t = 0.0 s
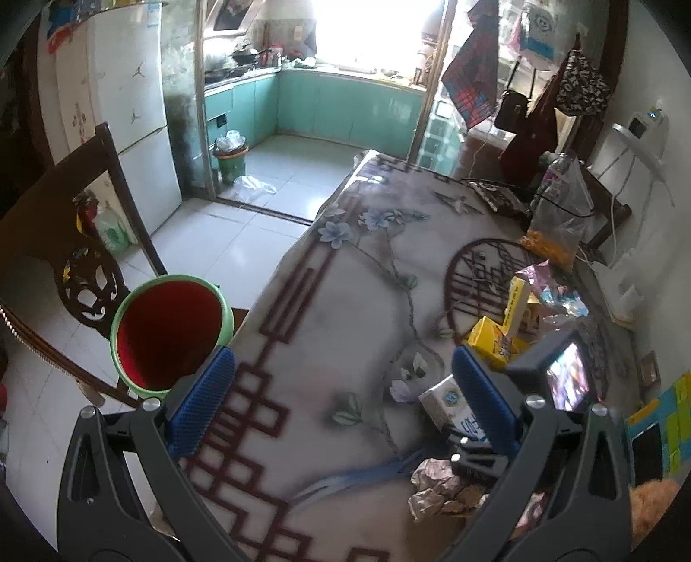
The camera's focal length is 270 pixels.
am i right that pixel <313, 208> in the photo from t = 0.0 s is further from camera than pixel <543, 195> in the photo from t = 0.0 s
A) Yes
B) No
A)
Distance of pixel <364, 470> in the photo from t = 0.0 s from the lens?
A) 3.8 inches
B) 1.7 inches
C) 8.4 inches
C)
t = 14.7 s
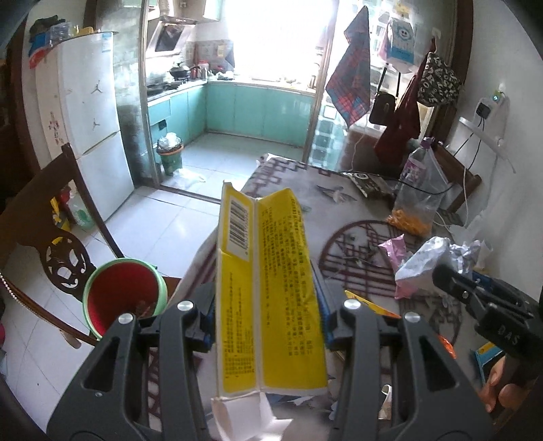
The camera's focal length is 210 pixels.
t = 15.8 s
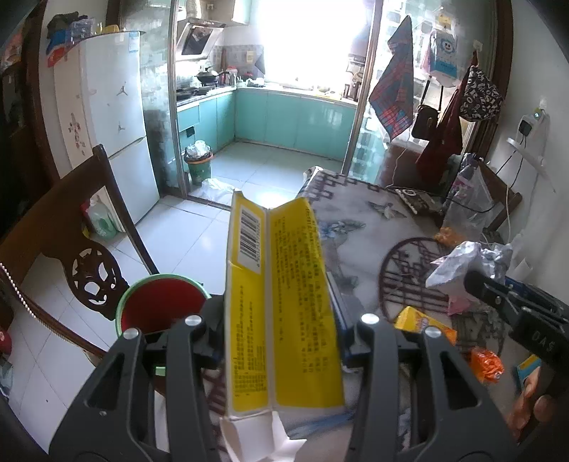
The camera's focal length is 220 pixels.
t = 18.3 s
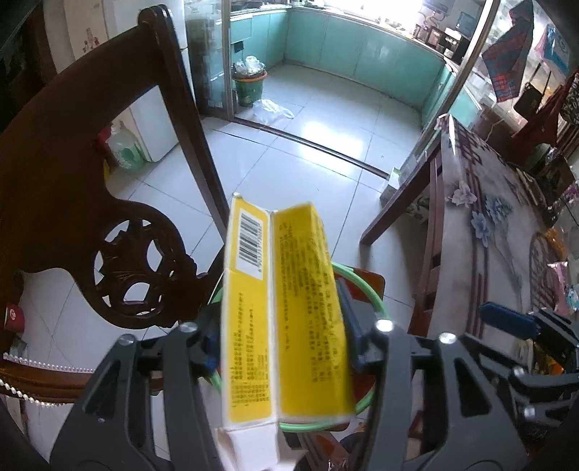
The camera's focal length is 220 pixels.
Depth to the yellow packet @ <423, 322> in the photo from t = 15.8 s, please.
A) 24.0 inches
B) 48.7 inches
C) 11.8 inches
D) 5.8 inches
C)
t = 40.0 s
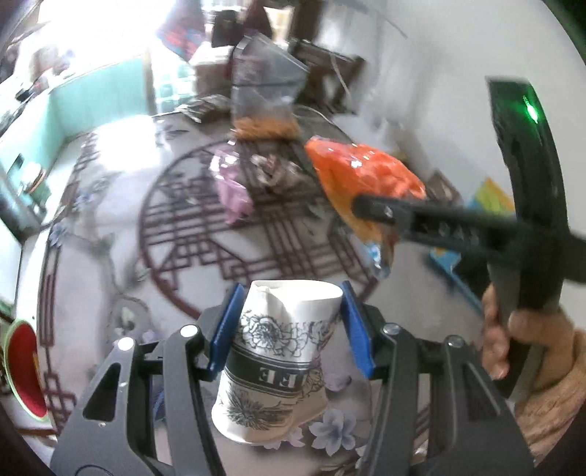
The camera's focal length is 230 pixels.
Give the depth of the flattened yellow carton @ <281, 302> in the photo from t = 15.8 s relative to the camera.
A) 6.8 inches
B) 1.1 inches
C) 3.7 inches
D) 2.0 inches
C)
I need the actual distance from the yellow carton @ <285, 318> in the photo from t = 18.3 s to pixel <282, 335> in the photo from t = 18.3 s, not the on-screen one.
0.3 inches.
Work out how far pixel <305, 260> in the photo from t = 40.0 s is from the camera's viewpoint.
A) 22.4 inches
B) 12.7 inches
B)
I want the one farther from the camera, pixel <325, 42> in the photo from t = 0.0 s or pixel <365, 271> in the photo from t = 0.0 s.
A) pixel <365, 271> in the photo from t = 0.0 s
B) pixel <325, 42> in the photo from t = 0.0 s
B)
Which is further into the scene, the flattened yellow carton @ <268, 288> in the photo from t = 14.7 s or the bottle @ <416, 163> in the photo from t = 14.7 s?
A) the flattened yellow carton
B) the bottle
B)
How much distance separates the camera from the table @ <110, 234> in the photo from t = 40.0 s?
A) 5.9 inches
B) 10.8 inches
B)
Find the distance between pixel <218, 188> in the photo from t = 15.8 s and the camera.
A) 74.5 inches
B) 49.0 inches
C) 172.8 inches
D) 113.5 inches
A)
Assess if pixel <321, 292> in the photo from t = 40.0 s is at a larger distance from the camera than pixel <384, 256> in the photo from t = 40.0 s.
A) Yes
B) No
B)
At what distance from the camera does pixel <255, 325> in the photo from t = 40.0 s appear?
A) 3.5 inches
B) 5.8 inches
A)
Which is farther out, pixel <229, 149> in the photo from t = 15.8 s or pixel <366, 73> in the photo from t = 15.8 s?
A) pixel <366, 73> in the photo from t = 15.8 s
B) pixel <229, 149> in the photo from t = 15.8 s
B)
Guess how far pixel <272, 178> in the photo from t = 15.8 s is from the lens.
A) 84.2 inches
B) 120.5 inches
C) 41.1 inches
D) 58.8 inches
A)
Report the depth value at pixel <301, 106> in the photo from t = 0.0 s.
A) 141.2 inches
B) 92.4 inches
B)
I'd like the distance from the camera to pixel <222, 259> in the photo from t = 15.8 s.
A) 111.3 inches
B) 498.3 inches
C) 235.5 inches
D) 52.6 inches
D)
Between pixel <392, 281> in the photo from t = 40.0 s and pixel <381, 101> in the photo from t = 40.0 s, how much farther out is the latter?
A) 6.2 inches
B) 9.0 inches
B)
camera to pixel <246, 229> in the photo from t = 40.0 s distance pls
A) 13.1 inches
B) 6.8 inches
A)
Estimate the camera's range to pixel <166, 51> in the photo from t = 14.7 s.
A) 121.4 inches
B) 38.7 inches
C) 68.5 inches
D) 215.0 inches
C)
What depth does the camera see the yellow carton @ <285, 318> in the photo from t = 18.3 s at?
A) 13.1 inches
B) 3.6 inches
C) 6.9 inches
B)
